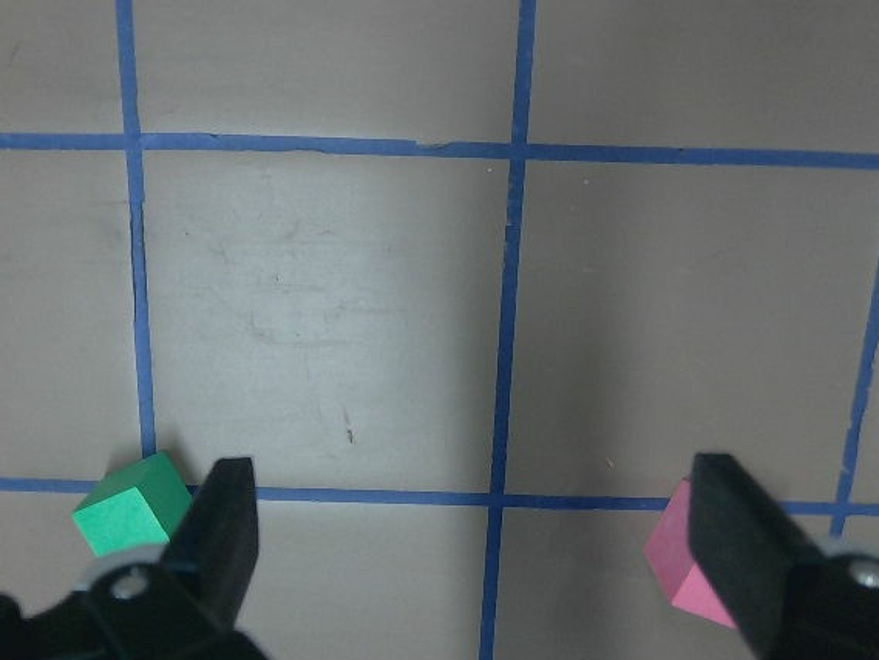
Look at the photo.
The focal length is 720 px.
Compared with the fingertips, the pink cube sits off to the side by 15 centimeters to the right.
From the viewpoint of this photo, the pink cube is 45 centimeters away.
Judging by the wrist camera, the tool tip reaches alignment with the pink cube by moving down.
